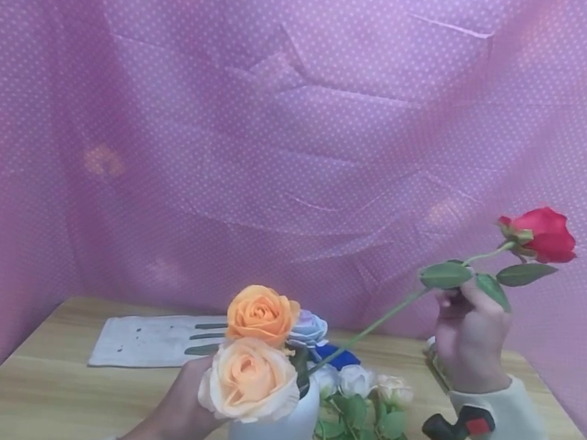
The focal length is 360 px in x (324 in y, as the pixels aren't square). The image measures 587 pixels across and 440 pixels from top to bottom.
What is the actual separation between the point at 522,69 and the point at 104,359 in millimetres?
854

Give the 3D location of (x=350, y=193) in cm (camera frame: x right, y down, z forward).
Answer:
(9.1, -4.7, 58.0)

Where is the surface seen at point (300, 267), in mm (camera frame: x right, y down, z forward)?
(12, 95, 659)

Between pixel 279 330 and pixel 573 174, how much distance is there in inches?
24.32

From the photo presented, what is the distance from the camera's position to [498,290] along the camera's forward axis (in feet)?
1.329

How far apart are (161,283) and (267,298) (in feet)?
1.533

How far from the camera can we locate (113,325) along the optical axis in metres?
0.704

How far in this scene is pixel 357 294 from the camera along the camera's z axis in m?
0.705

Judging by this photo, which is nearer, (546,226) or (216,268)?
(546,226)

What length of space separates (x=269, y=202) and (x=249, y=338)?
0.317 m

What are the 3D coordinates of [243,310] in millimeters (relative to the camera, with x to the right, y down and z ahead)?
(-44, 89, 321)

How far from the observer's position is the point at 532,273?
15.95 inches

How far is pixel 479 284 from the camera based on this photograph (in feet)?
1.321

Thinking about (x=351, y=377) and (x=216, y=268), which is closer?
(x=351, y=377)

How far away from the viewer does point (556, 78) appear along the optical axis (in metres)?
0.554

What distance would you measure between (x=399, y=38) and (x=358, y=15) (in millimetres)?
63

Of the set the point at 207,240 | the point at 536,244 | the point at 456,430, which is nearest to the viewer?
the point at 456,430

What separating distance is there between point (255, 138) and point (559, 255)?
408 millimetres

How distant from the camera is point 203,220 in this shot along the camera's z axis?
615mm

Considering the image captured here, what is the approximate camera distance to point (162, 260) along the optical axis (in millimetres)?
684

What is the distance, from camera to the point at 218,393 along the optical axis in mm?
275

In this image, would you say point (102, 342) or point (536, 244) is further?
point (102, 342)

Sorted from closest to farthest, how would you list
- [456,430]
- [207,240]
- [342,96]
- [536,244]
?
[456,430], [536,244], [342,96], [207,240]
